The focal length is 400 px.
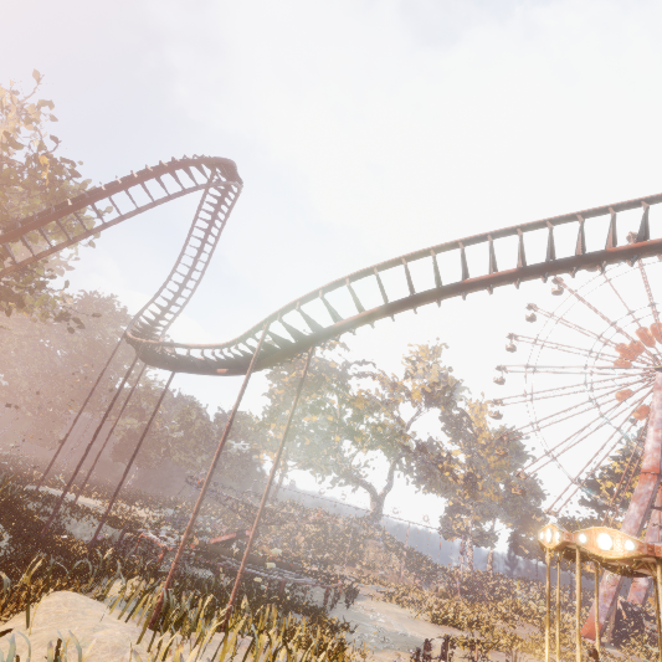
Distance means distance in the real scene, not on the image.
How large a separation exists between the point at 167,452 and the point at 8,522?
7139cm

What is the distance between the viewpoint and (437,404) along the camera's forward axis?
65162mm

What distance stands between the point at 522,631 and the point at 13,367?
312 feet

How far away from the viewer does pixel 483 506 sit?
76478 millimetres

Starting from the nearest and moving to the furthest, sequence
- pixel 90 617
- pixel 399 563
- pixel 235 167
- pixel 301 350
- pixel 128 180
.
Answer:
pixel 90 617, pixel 301 350, pixel 128 180, pixel 235 167, pixel 399 563

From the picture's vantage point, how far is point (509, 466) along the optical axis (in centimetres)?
7493

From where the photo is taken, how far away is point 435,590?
44.4 meters

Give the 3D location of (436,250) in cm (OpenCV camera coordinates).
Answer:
(344, -261, 1256)

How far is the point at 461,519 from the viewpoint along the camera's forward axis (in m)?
75.9

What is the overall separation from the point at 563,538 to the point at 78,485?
4500 centimetres

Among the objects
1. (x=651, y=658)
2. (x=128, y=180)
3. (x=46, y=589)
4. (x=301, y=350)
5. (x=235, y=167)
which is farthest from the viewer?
(x=651, y=658)

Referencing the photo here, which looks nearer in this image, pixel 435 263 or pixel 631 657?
pixel 435 263

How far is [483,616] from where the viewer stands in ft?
96.4

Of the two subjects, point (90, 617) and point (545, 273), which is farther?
point (545, 273)

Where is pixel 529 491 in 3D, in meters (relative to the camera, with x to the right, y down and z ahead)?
(39.27, 31.41, 76.16)

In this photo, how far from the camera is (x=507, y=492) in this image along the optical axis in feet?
239

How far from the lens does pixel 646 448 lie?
38707 mm

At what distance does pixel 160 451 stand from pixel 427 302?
8146 centimetres

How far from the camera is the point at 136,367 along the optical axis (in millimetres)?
76529

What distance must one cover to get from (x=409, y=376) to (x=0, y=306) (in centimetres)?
6072

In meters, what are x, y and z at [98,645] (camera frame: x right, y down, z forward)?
(-4.49, 6.12, 8.15)

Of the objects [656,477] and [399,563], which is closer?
[656,477]

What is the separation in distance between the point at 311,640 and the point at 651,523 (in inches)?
1764
